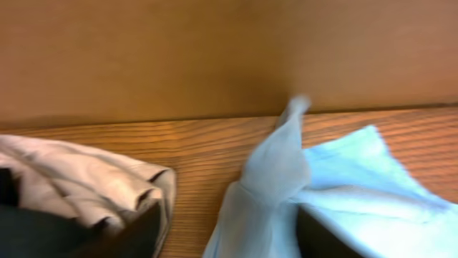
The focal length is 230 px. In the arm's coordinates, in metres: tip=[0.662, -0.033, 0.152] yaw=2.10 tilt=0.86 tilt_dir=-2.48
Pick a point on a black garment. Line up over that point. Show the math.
Black garment: pixel (7, 190)
Spot straight below the gripper: (251, 220)
Error right in the picture ~ -0.187 m
Error up in the picture ~ 0.018 m
Picture right, in the arm's axes = (cos(yaw), sin(yaw)) = (cos(2.10), sin(2.10)) = (-0.505, 0.863)
Picture up, in the arm's axes = (-sin(yaw), cos(yaw)) = (-0.863, -0.505)
Move = error right * picture right + error up * picture up = -0.187 * (-0.505, 0.863) + 0.018 * (-0.863, -0.505) = (0.079, -0.170) m
Target = tip + move = (0.662, -0.033) + (0.079, -0.170) = (0.741, -0.203) m
Length of the move = sqrt(0.079**2 + (-0.170)**2) = 0.187 m
Lined up already (within 0.02 m)? 0.187 >= 0.02, so no
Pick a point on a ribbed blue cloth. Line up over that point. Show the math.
Ribbed blue cloth: pixel (353, 187)
Spot straight below the gripper: (251, 220)
Error right in the picture ~ 0.100 m
Error up in the picture ~ 0.030 m
Picture right, in the arm's axes = (cos(yaw), sin(yaw)) = (cos(2.10), sin(2.10)) = (-0.505, 0.863)
Picture up, in the arm's axes = (-sin(yaw), cos(yaw)) = (-0.863, -0.505)
Move = error right * picture right + error up * picture up = 0.100 * (-0.505, 0.863) + 0.030 * (-0.863, -0.505) = (-0.076, 0.071) m
Target = tip + move = (0.662, -0.033) + (-0.076, 0.071) = (0.586, 0.038) m
Length of the move = sqrt((-0.076)**2 + 0.071**2) = 0.104 m
Lined up already (within 0.02 m)? 0.104 >= 0.02, so no
